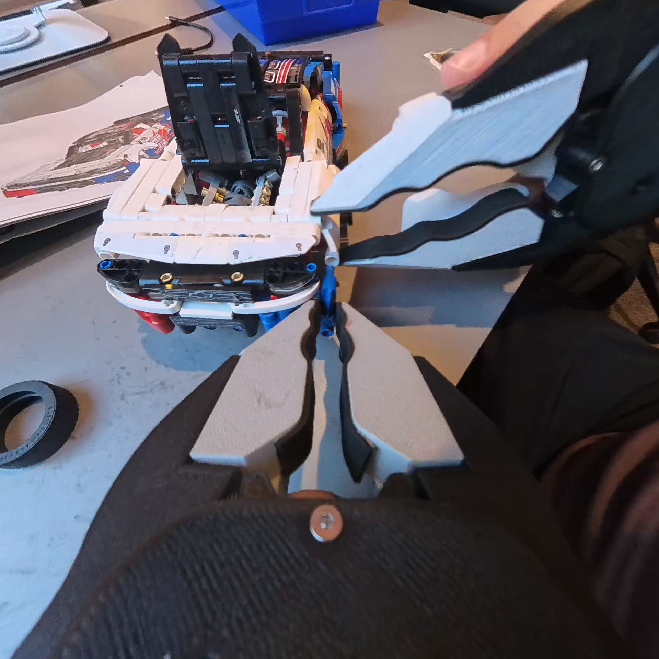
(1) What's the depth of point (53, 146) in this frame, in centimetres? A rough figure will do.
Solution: 26
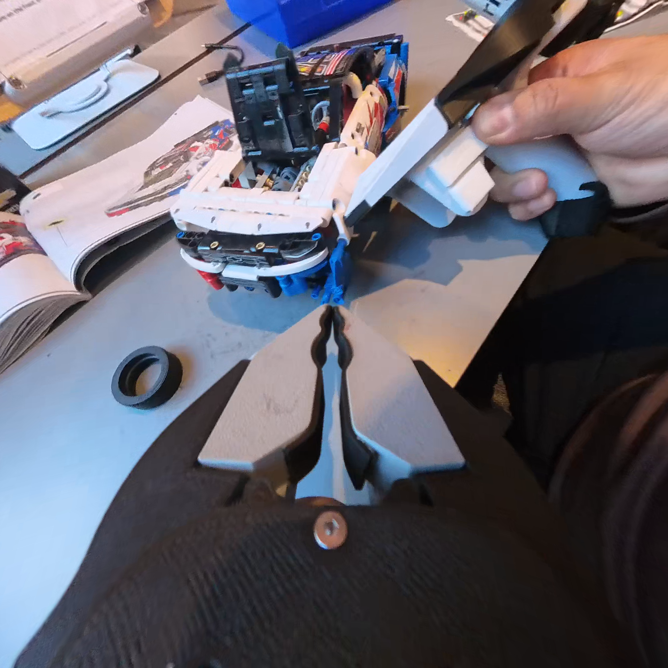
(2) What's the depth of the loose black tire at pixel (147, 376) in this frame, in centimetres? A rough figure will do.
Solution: 20
